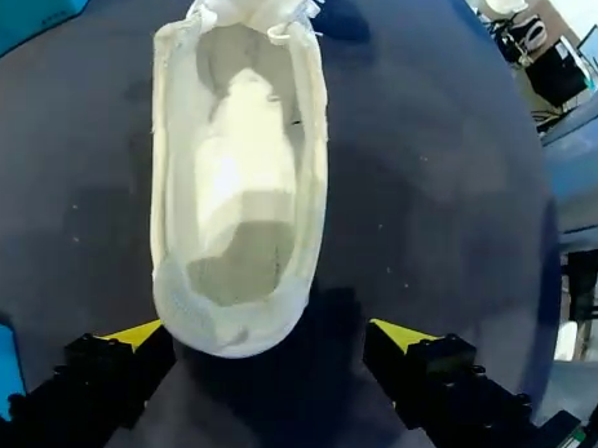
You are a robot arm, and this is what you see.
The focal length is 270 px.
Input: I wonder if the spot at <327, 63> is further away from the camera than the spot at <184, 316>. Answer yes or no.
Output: yes
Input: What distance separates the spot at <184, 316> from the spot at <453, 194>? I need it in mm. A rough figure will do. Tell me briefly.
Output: The spot at <453, 194> lies at a distance from the spot at <184, 316> of about 232 millimeters.
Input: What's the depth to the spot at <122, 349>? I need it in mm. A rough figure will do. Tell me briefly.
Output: The spot at <122, 349> lies at roughly 63 millimeters from the camera.
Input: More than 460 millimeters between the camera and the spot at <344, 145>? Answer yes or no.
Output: no
